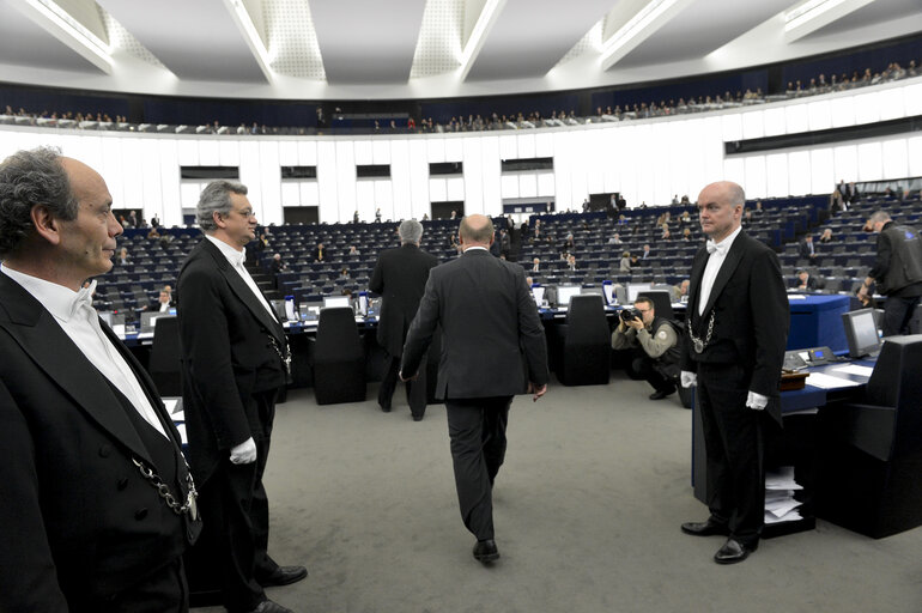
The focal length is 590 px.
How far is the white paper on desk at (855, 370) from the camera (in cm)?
328.1
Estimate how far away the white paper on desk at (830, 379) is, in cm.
299.2
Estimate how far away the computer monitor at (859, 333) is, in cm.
360.4
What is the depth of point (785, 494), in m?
3.000
